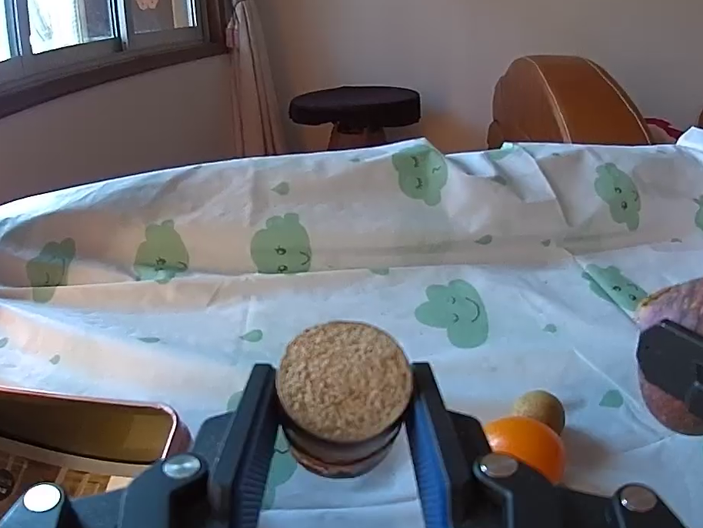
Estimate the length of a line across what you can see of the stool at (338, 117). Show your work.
True size ≈ 56.3 cm
Opposite edges: (293, 122), (420, 110)
Size in the image = √((420 − 293)² + (122 − 110)²) = 128 px
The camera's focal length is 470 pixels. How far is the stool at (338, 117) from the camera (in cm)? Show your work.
Depth = focal length × true size / size in the image = 470 × 56.3 / 128 = 206.7 cm
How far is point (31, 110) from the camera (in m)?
1.091
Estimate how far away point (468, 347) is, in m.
0.255
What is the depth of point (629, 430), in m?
0.184
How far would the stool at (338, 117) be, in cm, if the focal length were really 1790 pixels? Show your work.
Depth = focal length × true size / size in the image = 1790 × 56.3 / 128 = 787.3 cm
